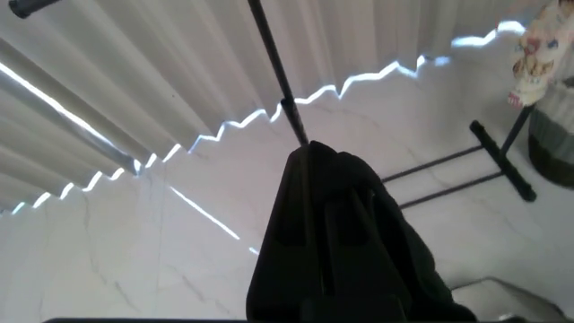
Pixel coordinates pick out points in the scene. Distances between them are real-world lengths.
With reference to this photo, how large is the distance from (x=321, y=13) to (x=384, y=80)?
21.56 inches

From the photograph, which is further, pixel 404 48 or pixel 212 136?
pixel 212 136

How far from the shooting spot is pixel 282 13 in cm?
127.1

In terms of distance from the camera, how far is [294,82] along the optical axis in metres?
1.606

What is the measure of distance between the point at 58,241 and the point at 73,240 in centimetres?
11.3

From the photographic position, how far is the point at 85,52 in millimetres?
1157

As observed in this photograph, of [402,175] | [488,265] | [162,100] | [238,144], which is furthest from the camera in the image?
[238,144]

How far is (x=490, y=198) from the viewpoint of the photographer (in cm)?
116.1

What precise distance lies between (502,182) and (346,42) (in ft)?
3.102

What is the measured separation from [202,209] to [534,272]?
1.407m

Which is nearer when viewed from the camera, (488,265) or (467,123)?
(488,265)

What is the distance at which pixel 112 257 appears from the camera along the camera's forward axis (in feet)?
5.035

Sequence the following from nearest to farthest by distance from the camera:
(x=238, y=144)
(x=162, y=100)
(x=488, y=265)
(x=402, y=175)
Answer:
(x=488, y=265) → (x=402, y=175) → (x=162, y=100) → (x=238, y=144)

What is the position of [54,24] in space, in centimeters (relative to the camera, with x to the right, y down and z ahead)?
(-84.0, -50.1, 104.3)

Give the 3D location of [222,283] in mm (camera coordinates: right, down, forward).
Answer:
(-283, 539, 1303)

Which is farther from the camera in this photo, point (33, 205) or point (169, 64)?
point (33, 205)

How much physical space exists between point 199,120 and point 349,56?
0.895 m

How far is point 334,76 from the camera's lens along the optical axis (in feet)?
5.184

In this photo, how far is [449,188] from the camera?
1.224 meters

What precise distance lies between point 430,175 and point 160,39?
1307 millimetres

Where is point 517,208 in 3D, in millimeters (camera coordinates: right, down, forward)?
(889, 176, 1111)

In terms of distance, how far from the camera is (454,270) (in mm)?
1074

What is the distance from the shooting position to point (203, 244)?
1.427 m
